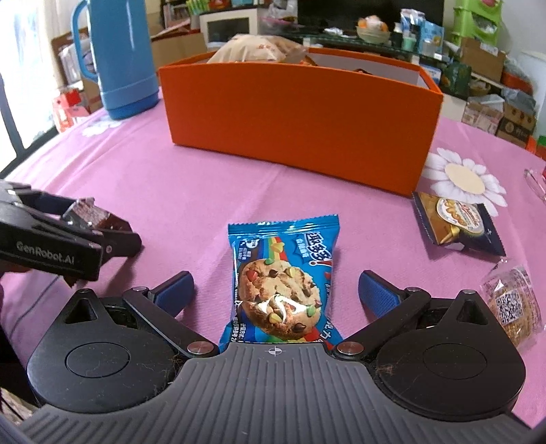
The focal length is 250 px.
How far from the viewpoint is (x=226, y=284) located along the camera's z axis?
157mm

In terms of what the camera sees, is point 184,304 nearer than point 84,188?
Yes

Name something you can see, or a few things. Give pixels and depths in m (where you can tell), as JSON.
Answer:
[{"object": "red packet", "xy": [90, 214], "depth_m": 0.167}, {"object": "blue cookie packet", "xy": [281, 279], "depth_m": 0.131}, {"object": "clear-wrapped biscuit", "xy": [512, 302]}, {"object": "dark gold-printed packet", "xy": [457, 222], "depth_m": 0.166}]

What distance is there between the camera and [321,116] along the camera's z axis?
20.4cm

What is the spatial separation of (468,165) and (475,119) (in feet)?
4.512

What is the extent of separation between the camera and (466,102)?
1.108m

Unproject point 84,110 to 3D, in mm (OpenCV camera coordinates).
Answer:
(-1220, -646, 1151)

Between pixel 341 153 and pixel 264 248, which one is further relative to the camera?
pixel 341 153

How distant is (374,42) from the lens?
120.9 centimetres

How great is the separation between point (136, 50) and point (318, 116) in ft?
1.341

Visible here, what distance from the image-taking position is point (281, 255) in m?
0.142

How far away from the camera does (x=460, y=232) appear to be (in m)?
0.161

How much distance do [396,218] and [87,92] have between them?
1.570 m

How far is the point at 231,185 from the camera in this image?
234 millimetres

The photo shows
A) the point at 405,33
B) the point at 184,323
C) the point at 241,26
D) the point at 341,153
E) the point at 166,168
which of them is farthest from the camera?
the point at 241,26

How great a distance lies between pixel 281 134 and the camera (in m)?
0.232

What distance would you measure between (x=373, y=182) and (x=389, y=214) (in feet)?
0.123

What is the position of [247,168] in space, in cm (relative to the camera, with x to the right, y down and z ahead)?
(-3.2, -4.6, 25.4)
